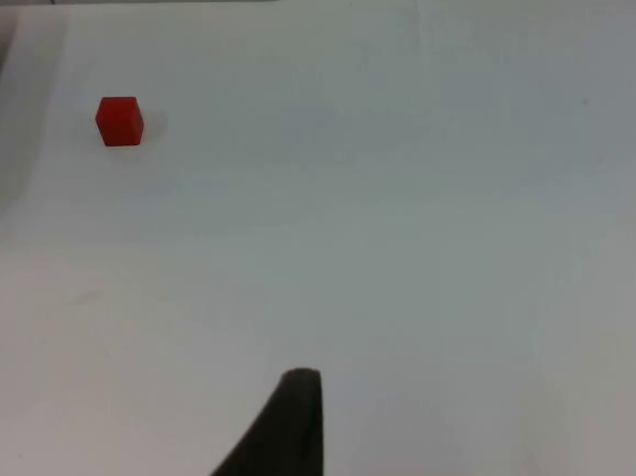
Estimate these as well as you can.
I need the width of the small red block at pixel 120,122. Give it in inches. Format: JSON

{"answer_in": 1.5}

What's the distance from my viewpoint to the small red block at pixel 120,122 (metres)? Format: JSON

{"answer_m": 0.552}

